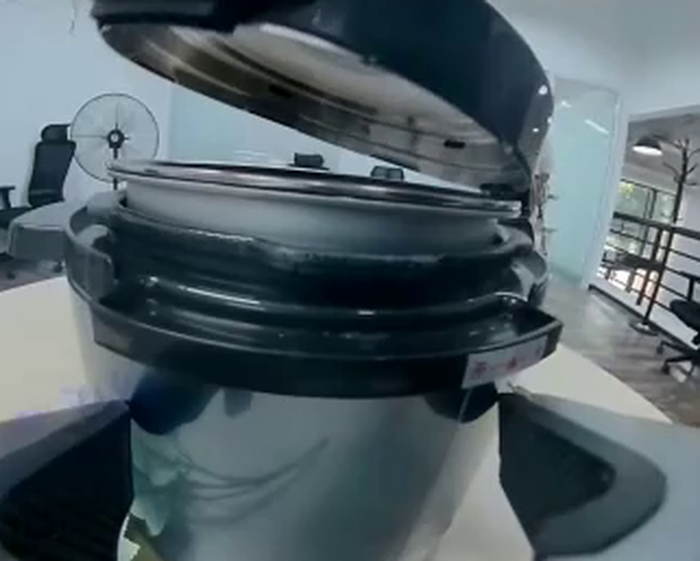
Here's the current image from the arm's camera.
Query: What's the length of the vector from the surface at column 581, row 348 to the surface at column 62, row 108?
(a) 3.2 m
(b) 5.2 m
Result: (b)
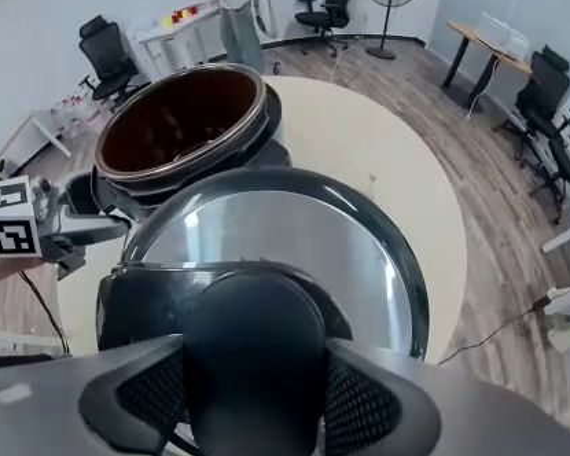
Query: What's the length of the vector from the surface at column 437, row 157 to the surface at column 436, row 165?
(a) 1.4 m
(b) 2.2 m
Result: (a)
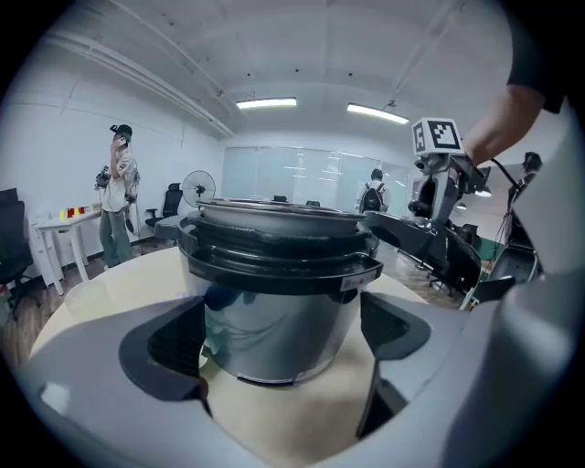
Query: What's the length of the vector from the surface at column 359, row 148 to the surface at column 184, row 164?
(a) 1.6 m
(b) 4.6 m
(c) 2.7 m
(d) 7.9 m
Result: (b)
